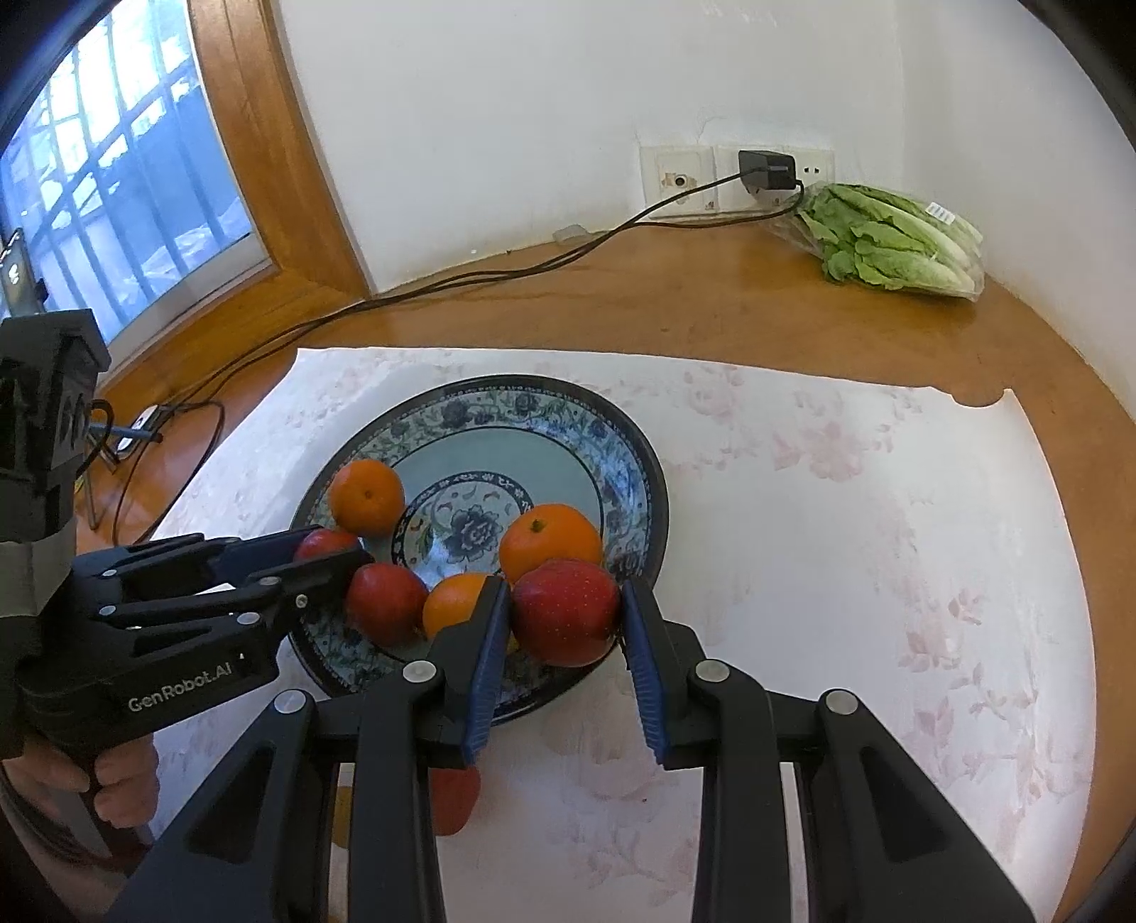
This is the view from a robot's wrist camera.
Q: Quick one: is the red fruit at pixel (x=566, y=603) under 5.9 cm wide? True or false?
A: True.
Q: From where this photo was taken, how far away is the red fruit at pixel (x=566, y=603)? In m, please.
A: 0.106 m.
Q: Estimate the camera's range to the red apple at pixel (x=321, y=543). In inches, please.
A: 6.0 in.
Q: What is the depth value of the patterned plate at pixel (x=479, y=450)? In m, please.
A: 0.215 m.
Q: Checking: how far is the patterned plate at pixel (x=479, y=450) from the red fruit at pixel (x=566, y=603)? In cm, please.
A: 12.6 cm.
